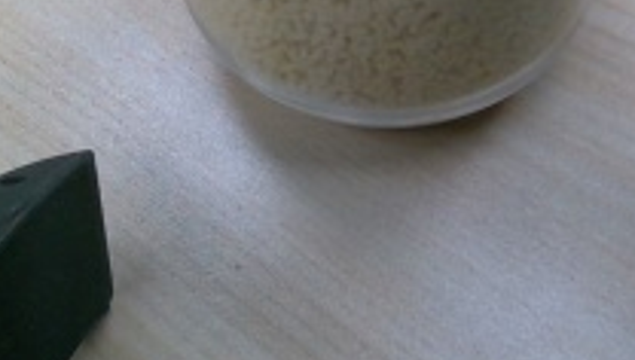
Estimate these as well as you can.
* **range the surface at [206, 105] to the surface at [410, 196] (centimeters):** 4.5
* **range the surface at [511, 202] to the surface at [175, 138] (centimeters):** 6.5
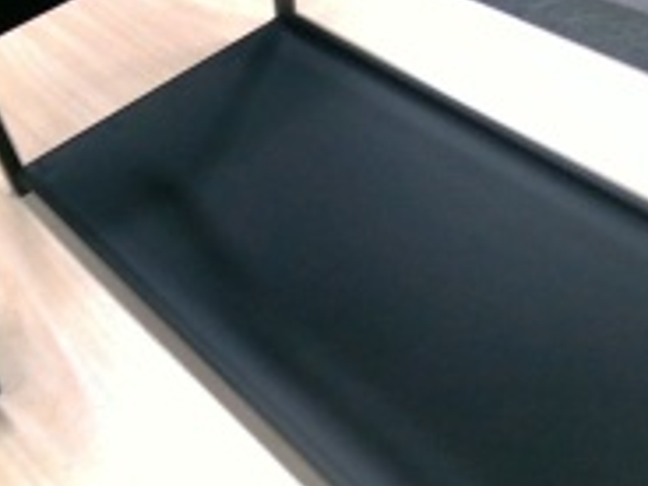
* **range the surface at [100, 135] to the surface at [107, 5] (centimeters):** 14.7
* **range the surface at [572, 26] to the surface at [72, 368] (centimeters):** 154.5
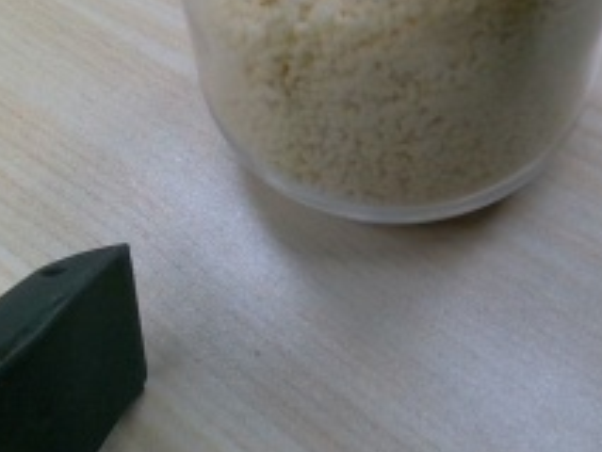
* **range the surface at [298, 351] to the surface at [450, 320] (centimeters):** 3.0
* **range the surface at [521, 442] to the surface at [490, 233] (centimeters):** 4.2
